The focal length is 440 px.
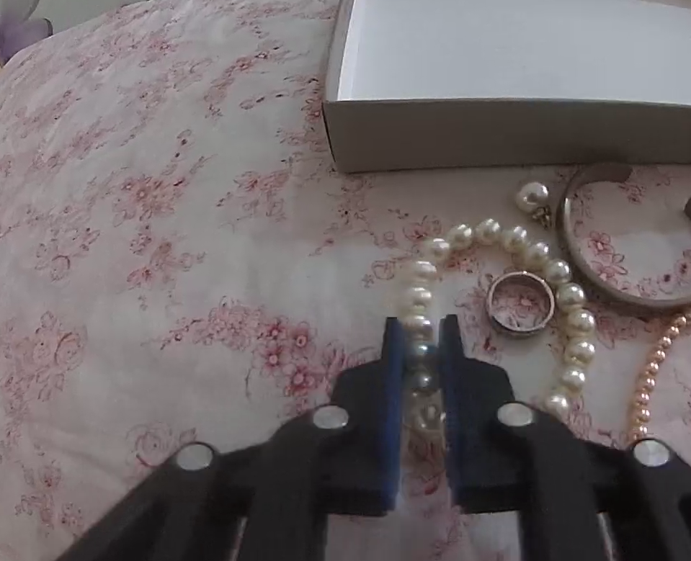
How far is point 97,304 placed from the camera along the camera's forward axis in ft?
0.512

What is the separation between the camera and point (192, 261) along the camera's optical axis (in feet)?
0.522

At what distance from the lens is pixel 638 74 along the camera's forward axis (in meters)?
0.176

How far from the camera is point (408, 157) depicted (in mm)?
157

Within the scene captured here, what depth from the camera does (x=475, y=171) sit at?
0.523ft

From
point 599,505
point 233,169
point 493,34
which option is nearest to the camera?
point 599,505

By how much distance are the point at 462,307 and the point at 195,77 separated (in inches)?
7.90

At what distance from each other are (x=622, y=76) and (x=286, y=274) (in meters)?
0.192

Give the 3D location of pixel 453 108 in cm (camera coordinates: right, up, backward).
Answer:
(3.4, 5.6, -13.4)

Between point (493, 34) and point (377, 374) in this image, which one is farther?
point (493, 34)

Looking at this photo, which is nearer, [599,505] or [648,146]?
[599,505]

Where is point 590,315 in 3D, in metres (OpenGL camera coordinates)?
(0.072, -0.012, -0.117)

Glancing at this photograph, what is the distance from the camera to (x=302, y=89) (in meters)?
0.203

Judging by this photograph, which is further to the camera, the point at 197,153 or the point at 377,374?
the point at 197,153

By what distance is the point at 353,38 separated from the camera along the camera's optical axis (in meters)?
0.204

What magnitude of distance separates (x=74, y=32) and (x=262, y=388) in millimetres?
426

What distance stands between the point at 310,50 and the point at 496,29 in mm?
107

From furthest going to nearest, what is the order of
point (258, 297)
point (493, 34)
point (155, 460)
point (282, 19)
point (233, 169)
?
point (282, 19)
point (493, 34)
point (233, 169)
point (258, 297)
point (155, 460)

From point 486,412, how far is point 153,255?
0.447 feet

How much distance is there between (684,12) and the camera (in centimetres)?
20.8

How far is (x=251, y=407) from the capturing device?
0.128 m

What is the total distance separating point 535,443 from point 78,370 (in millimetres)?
152

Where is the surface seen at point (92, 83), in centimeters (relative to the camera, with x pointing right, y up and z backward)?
(-18.8, 13.0, -25.6)
